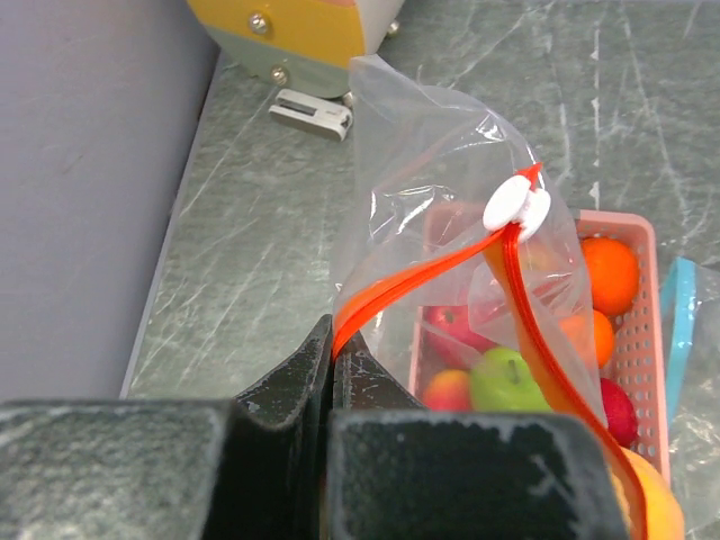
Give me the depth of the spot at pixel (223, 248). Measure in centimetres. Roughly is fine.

around 54 centimetres

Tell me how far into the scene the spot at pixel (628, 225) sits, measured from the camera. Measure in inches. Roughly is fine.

around 16 inches

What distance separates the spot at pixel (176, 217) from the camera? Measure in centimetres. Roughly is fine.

around 56 centimetres

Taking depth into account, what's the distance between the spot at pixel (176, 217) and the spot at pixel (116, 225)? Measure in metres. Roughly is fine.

around 0.08 metres

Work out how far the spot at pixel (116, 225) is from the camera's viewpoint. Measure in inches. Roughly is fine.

around 20 inches

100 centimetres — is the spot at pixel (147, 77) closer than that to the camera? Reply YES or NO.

YES

